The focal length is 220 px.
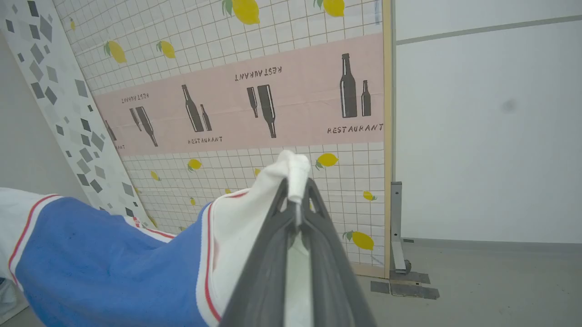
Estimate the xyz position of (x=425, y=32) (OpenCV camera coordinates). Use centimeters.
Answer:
(43.0, -41.8, 71.5)

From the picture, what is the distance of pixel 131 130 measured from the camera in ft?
3.330

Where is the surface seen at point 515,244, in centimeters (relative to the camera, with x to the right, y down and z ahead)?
(92.0, 34.0, 89.4)

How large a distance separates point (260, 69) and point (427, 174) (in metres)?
0.748

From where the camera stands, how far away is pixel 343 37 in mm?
629

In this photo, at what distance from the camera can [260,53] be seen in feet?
2.331

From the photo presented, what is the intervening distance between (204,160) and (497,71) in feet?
3.602

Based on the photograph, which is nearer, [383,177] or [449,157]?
[383,177]

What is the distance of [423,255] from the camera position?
98.9 cm

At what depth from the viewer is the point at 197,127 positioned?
90.1 centimetres

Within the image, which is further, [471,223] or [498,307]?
[471,223]

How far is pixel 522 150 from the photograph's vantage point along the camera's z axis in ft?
2.495

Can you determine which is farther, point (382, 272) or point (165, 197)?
point (165, 197)

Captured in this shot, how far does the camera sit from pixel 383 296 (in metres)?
0.860

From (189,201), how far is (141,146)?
0.342m

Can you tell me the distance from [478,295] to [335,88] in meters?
0.898

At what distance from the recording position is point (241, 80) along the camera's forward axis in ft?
2.507

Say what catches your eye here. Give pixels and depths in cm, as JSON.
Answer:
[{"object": "plain white wall", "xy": [486, 127], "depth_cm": 76.7}]
